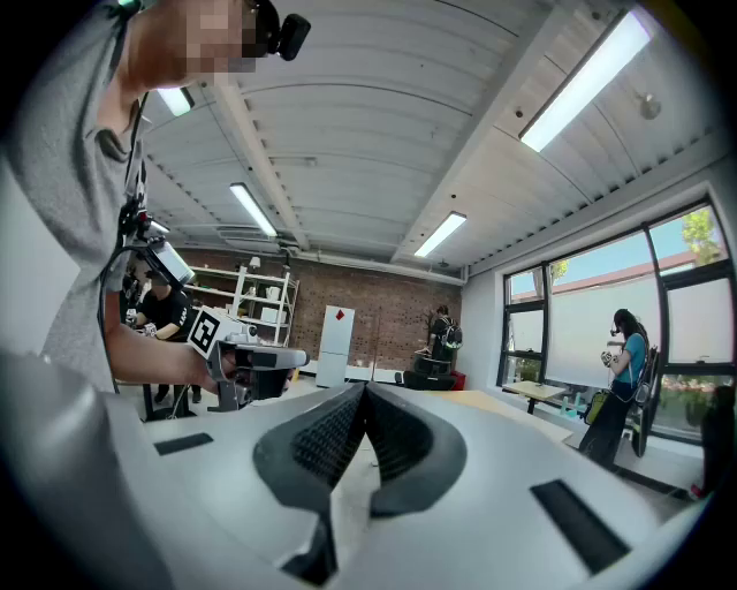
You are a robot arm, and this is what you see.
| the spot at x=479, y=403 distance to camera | 1.13 m |
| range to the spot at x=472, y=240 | 2.61 m |
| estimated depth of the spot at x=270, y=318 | 2.89 m |
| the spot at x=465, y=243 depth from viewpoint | 2.76 m |
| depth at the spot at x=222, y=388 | 0.18 m |
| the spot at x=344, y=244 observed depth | 3.61 m |
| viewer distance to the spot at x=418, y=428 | 0.07 m |
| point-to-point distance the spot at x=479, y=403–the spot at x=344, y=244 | 3.47 m |
